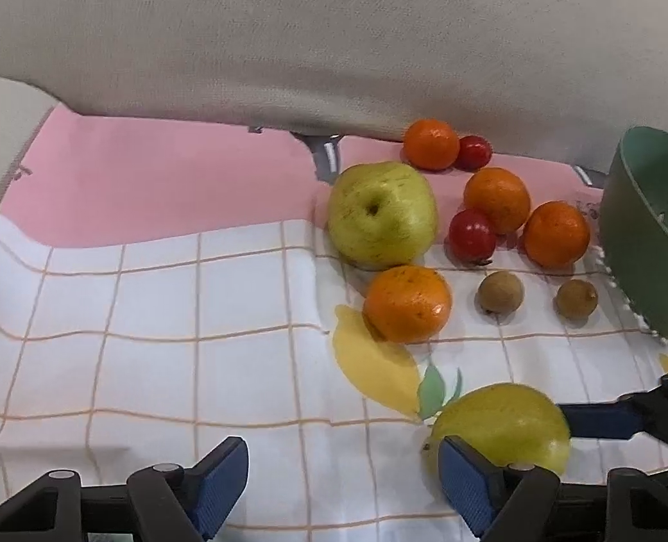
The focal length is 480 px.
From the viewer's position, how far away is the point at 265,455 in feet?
0.635

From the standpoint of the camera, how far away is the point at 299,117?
37.3 cm

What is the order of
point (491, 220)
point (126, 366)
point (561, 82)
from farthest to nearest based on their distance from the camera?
1. point (561, 82)
2. point (491, 220)
3. point (126, 366)

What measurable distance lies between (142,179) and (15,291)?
0.116 metres

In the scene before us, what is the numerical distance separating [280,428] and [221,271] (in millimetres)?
94

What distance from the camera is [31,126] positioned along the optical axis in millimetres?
296

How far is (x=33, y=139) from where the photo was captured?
0.949 feet

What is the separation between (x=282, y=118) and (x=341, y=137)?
50 millimetres

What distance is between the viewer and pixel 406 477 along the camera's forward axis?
0.686 ft

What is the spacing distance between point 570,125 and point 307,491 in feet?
1.260

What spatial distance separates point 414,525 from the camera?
200 mm

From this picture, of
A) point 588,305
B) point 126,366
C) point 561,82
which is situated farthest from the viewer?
point 561,82

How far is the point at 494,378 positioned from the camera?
256 mm

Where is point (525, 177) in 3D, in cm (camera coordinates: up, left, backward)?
(8.3, -16.1, -38.2)

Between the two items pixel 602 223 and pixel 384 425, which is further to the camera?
pixel 602 223

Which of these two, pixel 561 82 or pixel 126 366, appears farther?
pixel 561 82

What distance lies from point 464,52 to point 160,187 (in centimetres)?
25.6

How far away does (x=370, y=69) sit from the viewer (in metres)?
0.357

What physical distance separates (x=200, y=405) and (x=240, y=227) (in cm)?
11.0

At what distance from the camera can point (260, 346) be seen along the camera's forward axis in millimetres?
227

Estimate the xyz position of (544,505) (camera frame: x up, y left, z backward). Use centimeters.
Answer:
(-4.3, -3.9, -7.5)

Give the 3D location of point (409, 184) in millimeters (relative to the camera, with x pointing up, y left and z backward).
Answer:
(47, -40, -253)

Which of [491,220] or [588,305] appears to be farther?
[491,220]
